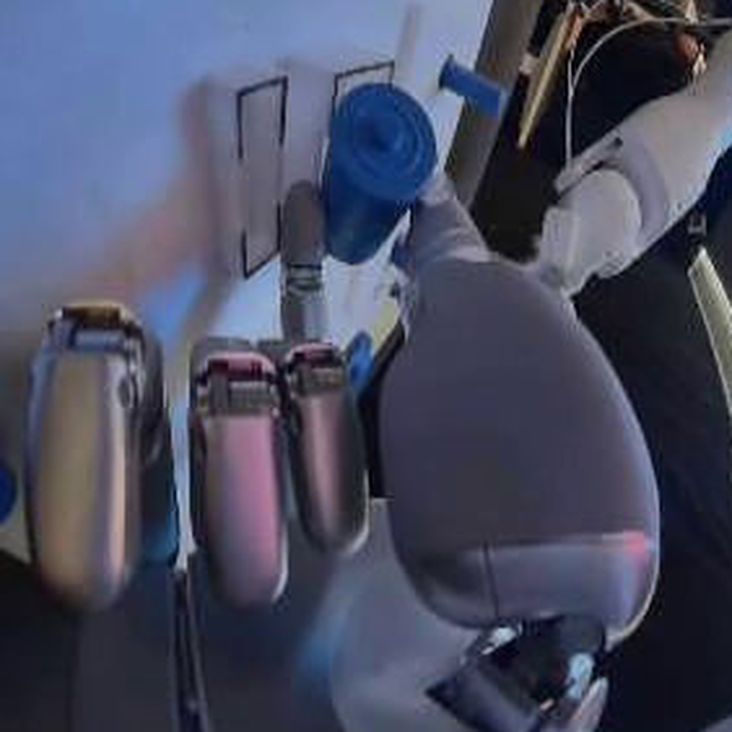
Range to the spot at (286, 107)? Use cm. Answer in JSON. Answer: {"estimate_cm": 9.0}
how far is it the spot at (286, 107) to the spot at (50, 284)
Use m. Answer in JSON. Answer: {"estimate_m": 0.076}
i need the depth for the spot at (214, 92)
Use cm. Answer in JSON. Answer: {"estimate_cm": 7.9}
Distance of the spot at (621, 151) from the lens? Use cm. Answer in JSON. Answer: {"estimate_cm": 27.9}
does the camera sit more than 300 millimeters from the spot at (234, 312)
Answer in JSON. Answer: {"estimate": false}
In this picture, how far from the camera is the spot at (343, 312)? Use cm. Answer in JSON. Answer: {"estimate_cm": 26.9}
